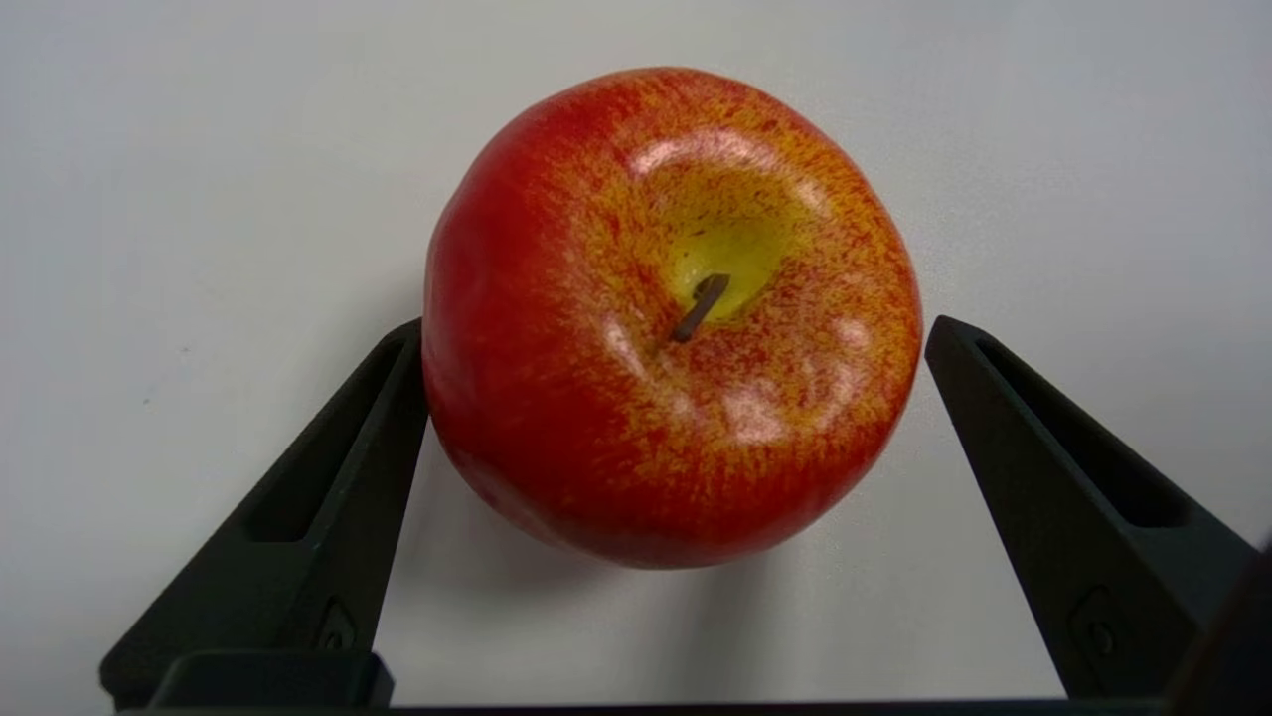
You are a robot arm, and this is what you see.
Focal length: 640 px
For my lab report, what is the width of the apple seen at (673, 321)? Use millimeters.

67

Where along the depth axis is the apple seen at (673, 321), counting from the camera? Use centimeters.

8

